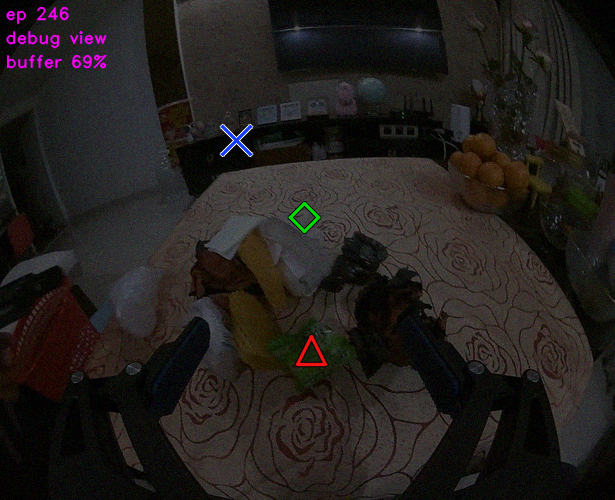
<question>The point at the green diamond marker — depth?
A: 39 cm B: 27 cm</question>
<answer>A</answer>
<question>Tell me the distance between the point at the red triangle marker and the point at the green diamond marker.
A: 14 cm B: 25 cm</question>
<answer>B</answer>
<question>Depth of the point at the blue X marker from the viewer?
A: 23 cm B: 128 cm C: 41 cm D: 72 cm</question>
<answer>B</answer>
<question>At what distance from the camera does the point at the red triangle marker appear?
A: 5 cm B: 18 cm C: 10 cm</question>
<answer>B</answer>
